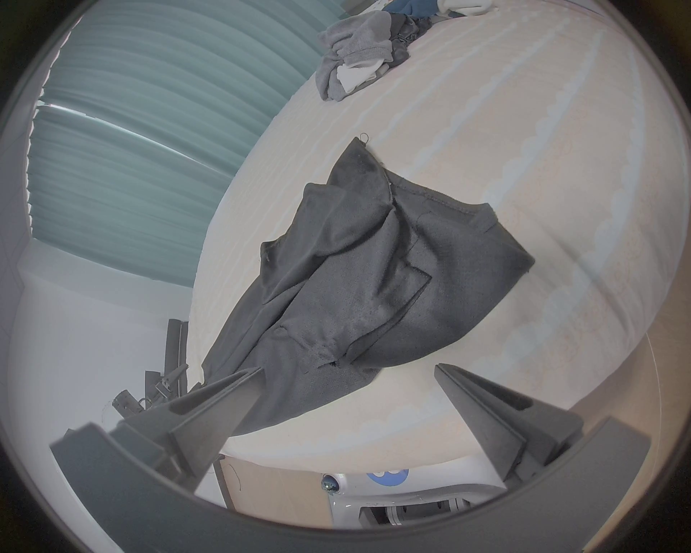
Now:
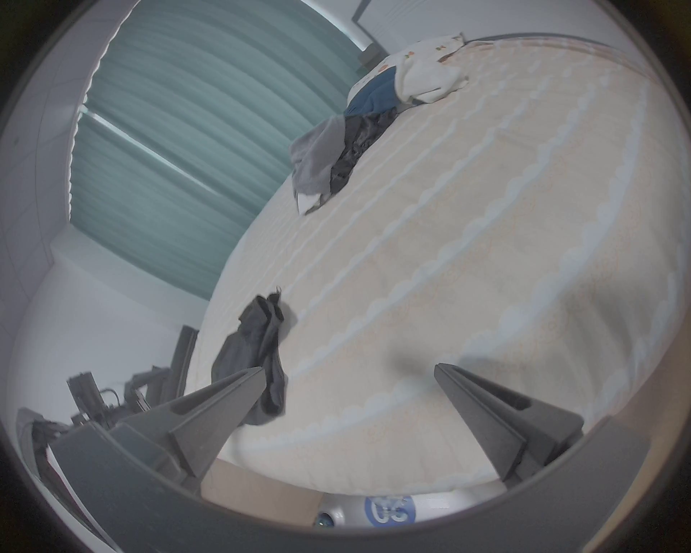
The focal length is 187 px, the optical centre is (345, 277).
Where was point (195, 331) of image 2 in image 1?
[184, 322]
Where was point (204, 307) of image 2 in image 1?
[188, 294]
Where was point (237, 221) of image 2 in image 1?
[215, 186]
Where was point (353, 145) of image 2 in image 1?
[398, 36]
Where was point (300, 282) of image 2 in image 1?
[408, 115]
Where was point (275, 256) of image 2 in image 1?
[314, 143]
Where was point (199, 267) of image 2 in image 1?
[177, 250]
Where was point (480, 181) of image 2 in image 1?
out of view
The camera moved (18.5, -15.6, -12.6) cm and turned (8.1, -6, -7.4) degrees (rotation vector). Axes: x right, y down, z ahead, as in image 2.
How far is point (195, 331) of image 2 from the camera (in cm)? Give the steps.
In image 1: (184, 322)
Lens distortion: too large to triangulate
Depth ≈ 203.6 cm
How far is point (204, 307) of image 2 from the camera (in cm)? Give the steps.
In image 1: (188, 294)
Lens distortion: too large to triangulate
Depth ≈ 226.6 cm
